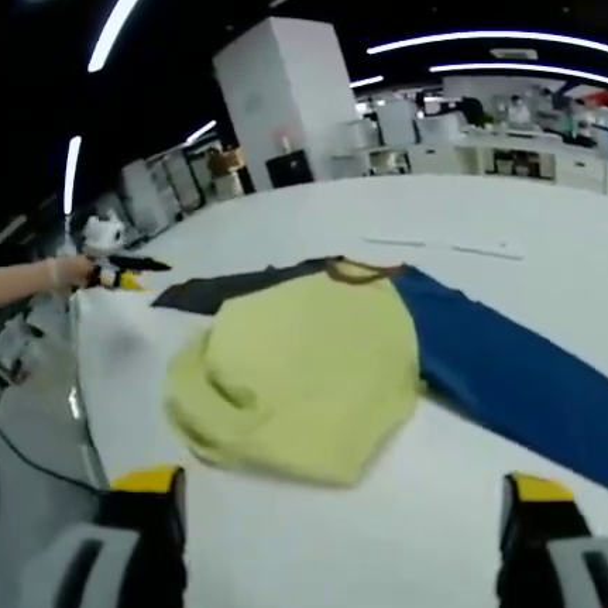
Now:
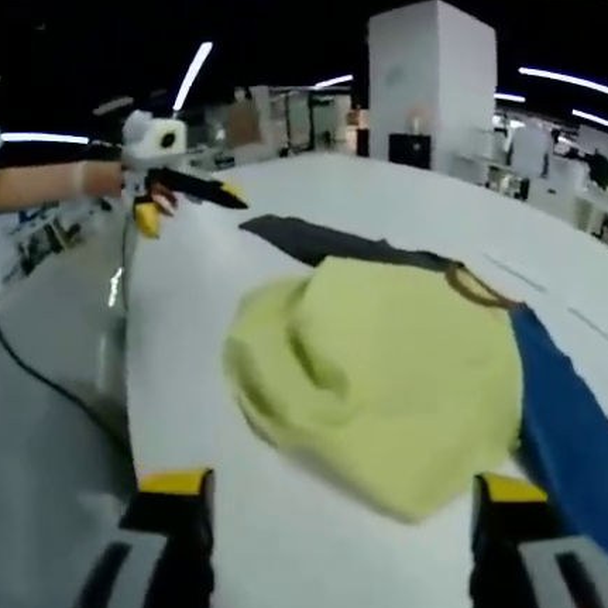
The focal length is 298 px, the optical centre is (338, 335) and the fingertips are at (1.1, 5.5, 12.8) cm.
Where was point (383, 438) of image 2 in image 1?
[294, 426]
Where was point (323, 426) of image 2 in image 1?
[246, 436]
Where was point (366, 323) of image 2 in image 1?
[264, 343]
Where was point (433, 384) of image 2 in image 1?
[332, 367]
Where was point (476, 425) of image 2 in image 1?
[380, 384]
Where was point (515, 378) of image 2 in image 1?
[408, 331]
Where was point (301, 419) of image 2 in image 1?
[227, 436]
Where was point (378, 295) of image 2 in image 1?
[270, 315]
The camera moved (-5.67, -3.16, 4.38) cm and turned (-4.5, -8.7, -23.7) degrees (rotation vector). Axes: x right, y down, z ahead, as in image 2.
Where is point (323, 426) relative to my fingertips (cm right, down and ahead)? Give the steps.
Match in image 1: (246, 436)
Lens distortion: too large to triangulate
Estimated depth ≈ 20.3 cm
Right of the camera ≈ -1.0 cm
Down from the camera ≈ 6.4 cm
Offset = (right, down, depth) - fingertips = (-1.0, 6.4, 20.3) - (1.1, 5.5, 12.8) = (-2.1, 0.9, 7.5) cm
Between the fingers? no
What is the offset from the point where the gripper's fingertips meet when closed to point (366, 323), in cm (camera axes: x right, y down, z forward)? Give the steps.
Match in image 1: (264, 343)
Lens distortion: small
Corrected for the turn = (264, 343) rotated by (4.5, 8.7, 23.7) degrees = (317, 300)
Shift in x = 317 - 366 = -49 px
Pixels from centre = 317 - 338 = -21 px
Depth = (focal length · move right - pixels from centre · move ahead) / shift = (298 · (-5.67) - (-21) · 4.38) / (-49) = (-1689.66 - (-91.98)) / (-49) = -1597.68 / (-49) = 32.6 cm
Right of the camera = (x - centre x) · depth / focal length = (366 - 338) · 32.6 / 298 = 3.1 cm
Down from the camera = (y - centre y) · depth / focal length = (323 - 335) · 32.6 / 298 = -1.3 cm
Offset = (right, down, depth) - fingertips = (3.1, -1.3, 32.6) - (1.1, 5.5, 12.8) = (2.0, -6.8, 19.8) cm
Between the fingers? no
